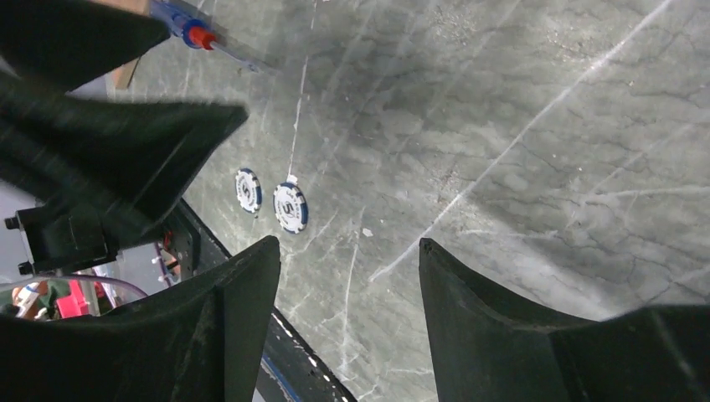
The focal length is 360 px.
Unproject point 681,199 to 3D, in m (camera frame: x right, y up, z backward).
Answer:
(0.106, 0.000, -0.119)

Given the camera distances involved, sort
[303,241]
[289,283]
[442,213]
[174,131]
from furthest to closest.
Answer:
[289,283]
[303,241]
[442,213]
[174,131]

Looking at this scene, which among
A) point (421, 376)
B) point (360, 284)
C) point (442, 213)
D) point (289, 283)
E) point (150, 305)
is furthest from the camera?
point (289, 283)

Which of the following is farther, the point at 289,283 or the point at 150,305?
the point at 289,283

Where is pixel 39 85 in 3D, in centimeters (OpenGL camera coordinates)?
(-10.3, 3.6, -11.5)

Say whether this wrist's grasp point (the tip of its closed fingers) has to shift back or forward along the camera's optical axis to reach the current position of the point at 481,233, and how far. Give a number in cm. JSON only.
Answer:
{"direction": "forward", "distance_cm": 2.4}

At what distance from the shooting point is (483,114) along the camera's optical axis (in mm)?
161

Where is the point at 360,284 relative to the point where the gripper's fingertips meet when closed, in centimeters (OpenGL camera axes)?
(0.5, -3.8, -9.3)

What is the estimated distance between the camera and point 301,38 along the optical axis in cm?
23.4

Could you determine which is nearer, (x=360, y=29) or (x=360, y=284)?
(x=360, y=29)

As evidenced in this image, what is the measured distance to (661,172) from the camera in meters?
0.12

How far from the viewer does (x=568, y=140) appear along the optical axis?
139mm

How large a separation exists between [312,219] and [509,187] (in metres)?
0.15

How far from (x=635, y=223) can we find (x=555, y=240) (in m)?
0.03

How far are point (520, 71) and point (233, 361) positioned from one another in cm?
14.5

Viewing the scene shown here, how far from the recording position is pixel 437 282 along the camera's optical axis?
0.11 meters

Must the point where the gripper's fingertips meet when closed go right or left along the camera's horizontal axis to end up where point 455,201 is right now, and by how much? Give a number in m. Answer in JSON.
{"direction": "right", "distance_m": 0.052}

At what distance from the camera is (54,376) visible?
45 mm

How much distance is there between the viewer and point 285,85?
256mm

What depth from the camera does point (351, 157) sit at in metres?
0.22

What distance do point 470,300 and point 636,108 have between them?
3.80 inches

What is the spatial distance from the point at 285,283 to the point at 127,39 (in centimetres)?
20.7

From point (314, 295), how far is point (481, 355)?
0.745 feet

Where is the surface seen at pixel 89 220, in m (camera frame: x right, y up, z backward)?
(-0.303, -0.024, -0.399)

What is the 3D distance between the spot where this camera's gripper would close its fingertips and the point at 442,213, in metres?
0.06

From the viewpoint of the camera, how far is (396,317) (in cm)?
22.5

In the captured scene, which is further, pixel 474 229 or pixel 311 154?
pixel 311 154
